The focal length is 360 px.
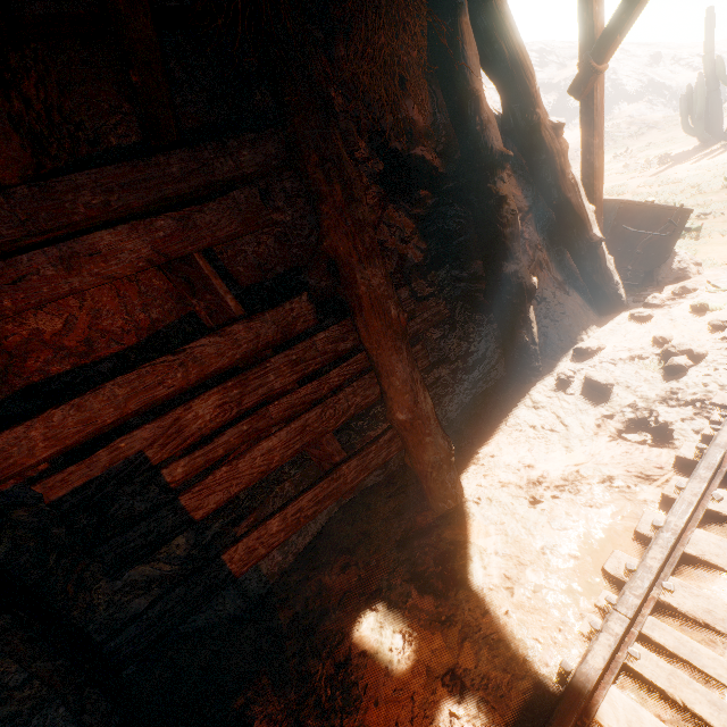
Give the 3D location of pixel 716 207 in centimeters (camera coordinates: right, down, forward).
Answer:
(879, -389, 906)

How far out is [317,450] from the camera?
9.20 feet

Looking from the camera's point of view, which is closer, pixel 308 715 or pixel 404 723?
pixel 404 723

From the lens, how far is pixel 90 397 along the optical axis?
6.31 ft

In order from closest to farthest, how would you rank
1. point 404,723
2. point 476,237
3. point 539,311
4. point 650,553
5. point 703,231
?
point 404,723, point 650,553, point 476,237, point 539,311, point 703,231

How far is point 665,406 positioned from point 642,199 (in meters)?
13.0

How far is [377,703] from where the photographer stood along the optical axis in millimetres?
2143

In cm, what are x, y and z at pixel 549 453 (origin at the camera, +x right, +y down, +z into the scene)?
(177, 86, 347)

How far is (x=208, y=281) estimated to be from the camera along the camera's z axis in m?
2.24

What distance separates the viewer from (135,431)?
2.07 m

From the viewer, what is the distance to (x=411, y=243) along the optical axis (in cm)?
351

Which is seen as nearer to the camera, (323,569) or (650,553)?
(650,553)

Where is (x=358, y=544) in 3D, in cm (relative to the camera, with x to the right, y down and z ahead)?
(-5, 170, 341)

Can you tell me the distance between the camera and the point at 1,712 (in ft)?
8.04

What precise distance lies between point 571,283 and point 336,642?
493 cm

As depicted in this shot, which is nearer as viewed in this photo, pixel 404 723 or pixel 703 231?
pixel 404 723

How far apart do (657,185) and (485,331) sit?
1384 centimetres

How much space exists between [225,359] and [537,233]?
4.00m

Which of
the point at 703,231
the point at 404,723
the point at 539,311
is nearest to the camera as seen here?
the point at 404,723

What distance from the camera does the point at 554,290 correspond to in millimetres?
4613

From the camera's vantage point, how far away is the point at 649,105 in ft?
125

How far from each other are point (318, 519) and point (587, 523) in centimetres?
244

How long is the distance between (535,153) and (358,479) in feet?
12.7
